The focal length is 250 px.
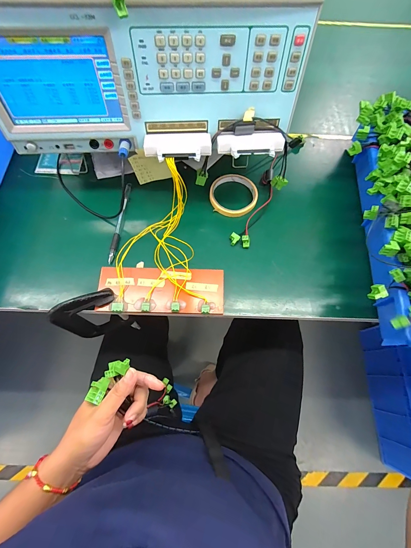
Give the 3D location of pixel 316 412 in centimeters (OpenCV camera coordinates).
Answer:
(44.2, 55.1, 99.8)

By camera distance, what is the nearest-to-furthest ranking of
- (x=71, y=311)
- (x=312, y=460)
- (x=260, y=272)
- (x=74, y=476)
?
(x=74, y=476) → (x=71, y=311) → (x=260, y=272) → (x=312, y=460)

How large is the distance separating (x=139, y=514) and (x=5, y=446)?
106.6 cm

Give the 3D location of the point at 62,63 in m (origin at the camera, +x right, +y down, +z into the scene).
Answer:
(-0.173, -0.255, 0.305)

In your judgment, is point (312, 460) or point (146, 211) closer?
point (146, 211)

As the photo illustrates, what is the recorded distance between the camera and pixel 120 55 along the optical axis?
297mm

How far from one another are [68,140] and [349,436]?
1.27 m

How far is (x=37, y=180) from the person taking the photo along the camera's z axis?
476mm

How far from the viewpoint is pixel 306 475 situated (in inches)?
37.25

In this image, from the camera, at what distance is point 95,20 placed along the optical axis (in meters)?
0.27

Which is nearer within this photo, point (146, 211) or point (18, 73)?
point (18, 73)

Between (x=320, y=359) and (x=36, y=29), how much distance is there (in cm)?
115.9

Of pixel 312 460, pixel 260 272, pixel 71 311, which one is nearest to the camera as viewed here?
pixel 71 311

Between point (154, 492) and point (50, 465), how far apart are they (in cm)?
12.7

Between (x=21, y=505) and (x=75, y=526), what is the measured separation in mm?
117

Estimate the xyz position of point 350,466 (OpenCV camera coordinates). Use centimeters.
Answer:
(54.3, 72.1, 94.0)

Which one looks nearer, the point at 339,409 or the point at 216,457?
the point at 216,457

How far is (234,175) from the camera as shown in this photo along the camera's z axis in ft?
1.57

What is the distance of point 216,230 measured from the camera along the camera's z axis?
1.464 ft

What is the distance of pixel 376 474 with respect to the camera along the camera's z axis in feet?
3.04

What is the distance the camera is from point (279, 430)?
0.50m

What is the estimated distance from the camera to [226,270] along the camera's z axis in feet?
1.38

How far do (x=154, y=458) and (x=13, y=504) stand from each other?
167mm
